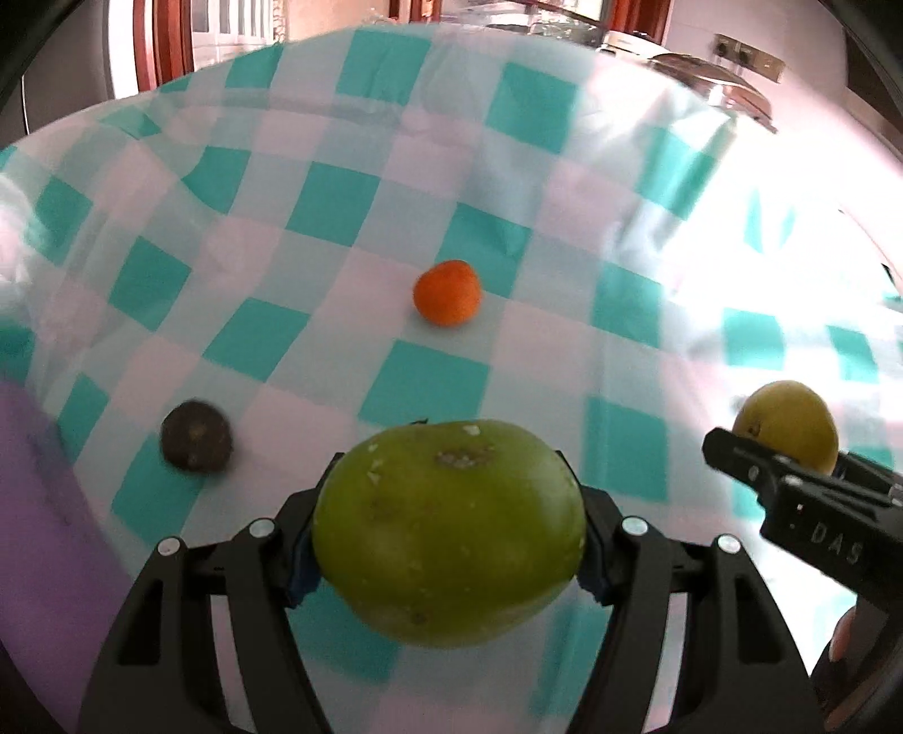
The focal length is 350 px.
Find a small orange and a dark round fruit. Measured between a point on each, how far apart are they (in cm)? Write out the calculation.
Small orange: pixel (447, 292), depth ≈ 18.8 cm
Dark round fruit: pixel (196, 435), depth ≈ 12.2 cm
Offset in the image plane ≈ 13.1 cm
Depth offset = 18.8 - 12.2 = 6.6 cm
Distance = sqrt(offset in the image plane^2 + depth offset^2) = sqrt(13.1^2 + 6.6^2) = 14.7 cm
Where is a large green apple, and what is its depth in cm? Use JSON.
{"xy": [449, 531], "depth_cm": 6.1}
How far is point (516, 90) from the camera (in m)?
0.163
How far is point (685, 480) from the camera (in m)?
0.158
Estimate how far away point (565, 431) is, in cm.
17.1
